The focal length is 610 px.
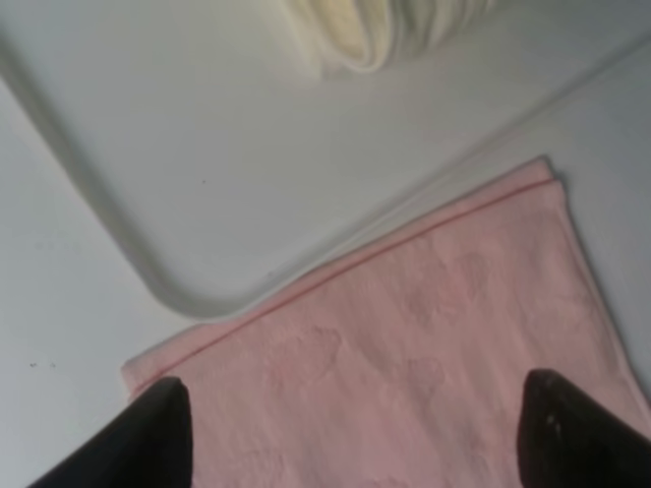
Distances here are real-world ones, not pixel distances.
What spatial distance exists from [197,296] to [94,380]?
63mm

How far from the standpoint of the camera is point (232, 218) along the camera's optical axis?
11.95 inches

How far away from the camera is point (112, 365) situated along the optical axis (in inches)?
11.85

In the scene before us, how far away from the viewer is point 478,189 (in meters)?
0.325

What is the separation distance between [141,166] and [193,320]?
0.258 ft

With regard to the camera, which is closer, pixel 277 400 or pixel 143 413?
pixel 143 413

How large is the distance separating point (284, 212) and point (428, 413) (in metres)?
0.128

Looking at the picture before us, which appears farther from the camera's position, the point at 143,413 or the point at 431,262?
the point at 431,262

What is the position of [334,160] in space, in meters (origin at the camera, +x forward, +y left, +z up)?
(0.310, -0.001, 0.044)

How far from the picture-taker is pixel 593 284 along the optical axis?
0.341m

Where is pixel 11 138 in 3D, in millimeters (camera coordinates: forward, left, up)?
(285, 146, 50)

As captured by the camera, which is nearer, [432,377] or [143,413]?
[143,413]

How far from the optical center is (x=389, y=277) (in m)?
0.316

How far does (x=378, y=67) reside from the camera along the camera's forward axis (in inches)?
12.21

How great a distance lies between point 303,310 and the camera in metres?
0.310

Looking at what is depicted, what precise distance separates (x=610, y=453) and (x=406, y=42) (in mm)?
257

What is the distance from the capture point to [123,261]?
29.8 centimetres

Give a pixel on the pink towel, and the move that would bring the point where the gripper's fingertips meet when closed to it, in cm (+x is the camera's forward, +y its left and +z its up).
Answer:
(427,337), offset (19.7, -4.7, -1.6)
